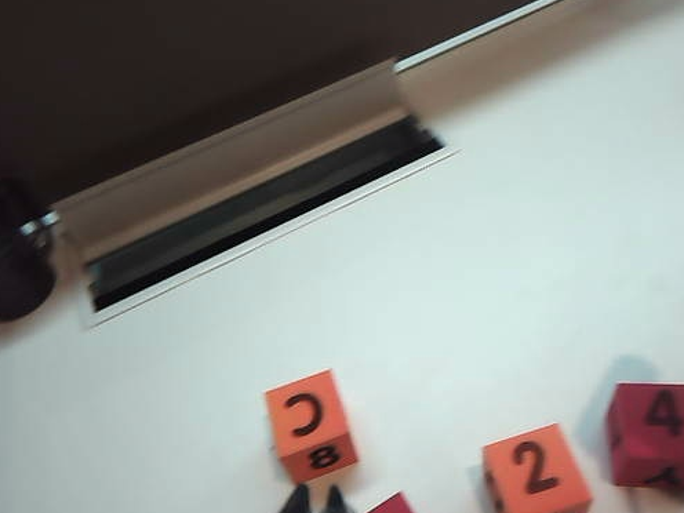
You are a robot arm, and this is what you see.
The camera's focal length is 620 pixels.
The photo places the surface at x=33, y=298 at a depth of 60.3cm.
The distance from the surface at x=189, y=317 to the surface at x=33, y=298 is 15.5cm.
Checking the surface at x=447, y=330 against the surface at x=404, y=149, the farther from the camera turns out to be the surface at x=404, y=149.
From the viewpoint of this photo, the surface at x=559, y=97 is 66.5cm away.
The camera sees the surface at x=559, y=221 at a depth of 55.9cm.
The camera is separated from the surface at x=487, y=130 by 65.3cm.
